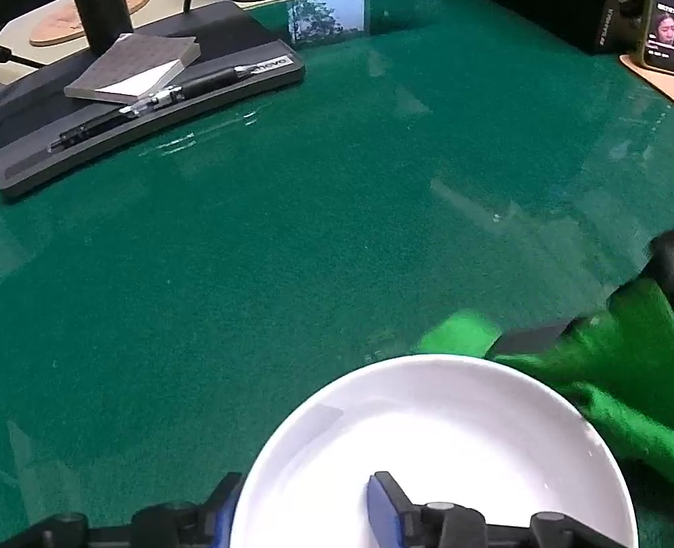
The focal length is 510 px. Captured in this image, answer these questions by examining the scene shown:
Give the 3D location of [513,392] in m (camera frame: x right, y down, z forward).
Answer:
(0.056, 0.035, 0.147)

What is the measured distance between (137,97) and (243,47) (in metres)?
0.098

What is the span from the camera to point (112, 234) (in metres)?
0.255

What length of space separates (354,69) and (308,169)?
4.92 inches

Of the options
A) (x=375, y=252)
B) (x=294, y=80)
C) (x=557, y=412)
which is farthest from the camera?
(x=294, y=80)

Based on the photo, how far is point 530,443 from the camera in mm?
147

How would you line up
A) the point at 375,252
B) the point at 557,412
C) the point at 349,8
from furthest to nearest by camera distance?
the point at 349,8 > the point at 375,252 > the point at 557,412

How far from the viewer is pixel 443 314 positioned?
219mm

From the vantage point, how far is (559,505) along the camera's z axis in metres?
0.139

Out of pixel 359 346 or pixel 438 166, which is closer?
pixel 359 346

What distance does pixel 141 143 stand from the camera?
304 millimetres

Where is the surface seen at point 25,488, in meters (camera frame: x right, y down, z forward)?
(-0.132, 0.085, 0.167)

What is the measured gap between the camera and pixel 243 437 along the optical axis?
0.606ft

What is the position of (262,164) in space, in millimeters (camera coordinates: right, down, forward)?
(-42, -64, 285)

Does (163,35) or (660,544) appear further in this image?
(163,35)

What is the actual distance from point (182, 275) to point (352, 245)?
84mm

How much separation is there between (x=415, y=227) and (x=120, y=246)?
0.504ft

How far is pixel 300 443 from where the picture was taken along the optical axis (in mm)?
138

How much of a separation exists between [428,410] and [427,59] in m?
0.309

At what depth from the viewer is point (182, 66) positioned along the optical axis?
0.340 meters

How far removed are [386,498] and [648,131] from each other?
0.366 meters

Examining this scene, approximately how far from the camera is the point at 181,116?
1.025 ft

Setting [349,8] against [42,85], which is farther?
[349,8]
